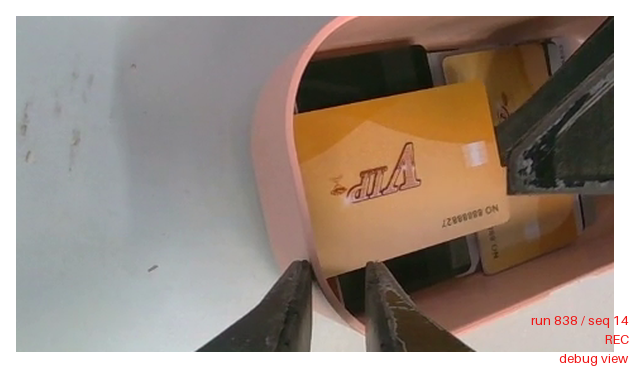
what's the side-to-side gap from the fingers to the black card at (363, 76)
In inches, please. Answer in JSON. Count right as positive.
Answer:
{"right_in": 0.3}
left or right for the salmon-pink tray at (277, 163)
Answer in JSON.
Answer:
{"result": "left"}
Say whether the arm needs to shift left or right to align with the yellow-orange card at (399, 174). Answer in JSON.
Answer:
{"result": "right"}
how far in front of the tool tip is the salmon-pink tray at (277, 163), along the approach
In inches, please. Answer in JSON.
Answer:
{"result_in": 1.0}
